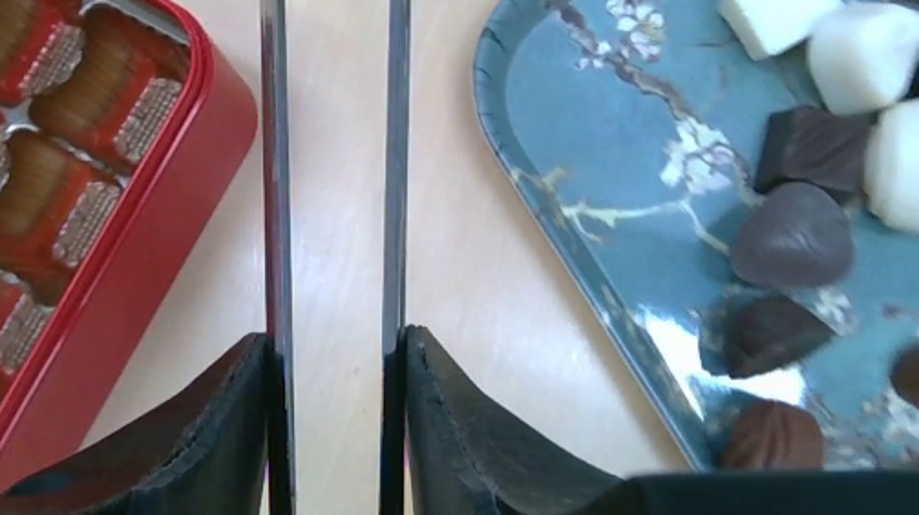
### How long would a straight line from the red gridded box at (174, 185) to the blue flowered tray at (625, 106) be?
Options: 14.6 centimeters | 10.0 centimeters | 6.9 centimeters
14.6 centimeters

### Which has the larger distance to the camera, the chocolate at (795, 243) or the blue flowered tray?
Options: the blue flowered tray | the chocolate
the blue flowered tray

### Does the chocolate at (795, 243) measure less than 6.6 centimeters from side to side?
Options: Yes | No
Yes

